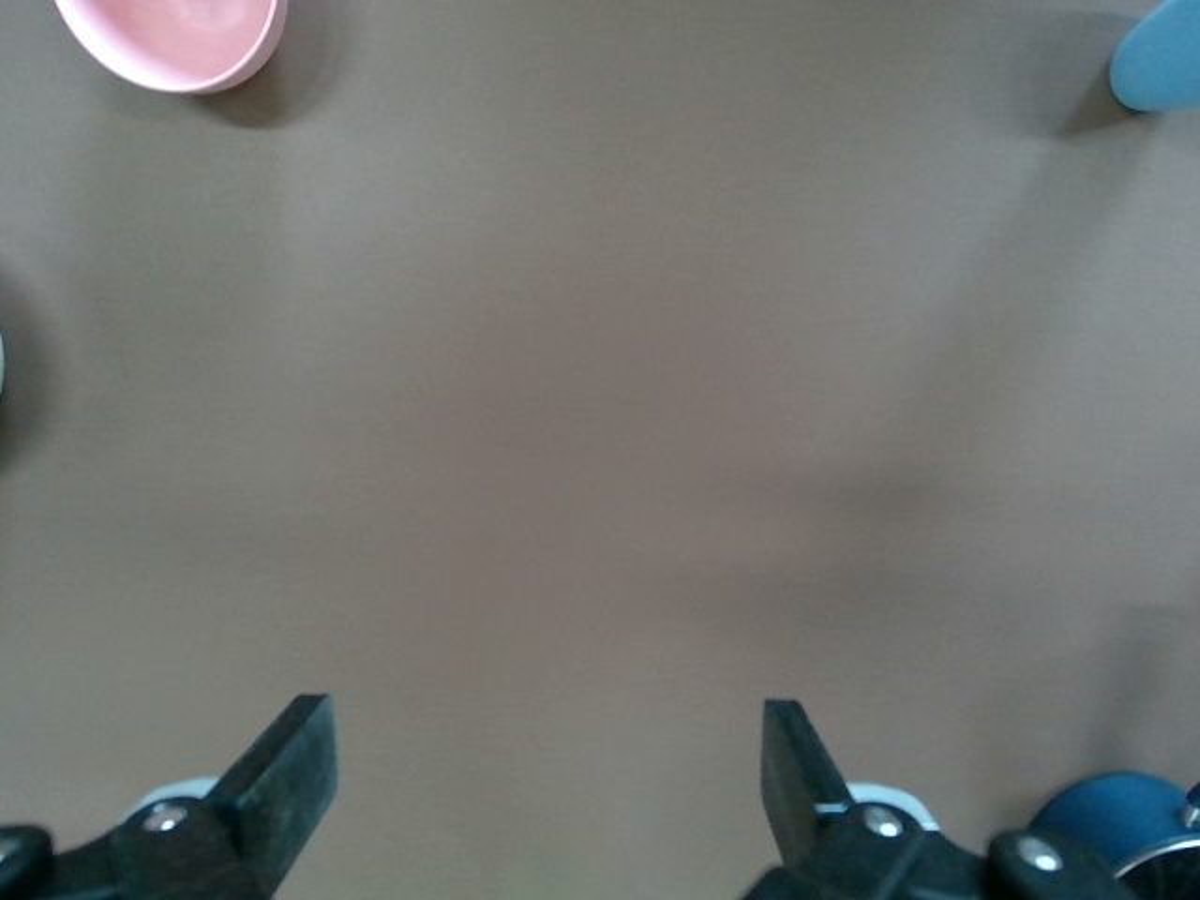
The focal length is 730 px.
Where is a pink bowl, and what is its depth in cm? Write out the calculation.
Location: (175, 38)
Edges: (83, 46), (276, 46)
Span in pixels = 276 - 83 = 193 px
Real span: about 11.1 cm
Distance = focal length * real span / span in pixels = 730 * 11.1 / 193 = 42.0 cm
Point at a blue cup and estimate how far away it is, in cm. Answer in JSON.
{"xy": [1161, 57], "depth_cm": 44.1}
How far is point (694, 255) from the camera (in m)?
0.509
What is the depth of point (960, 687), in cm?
58.1
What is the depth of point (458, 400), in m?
0.531
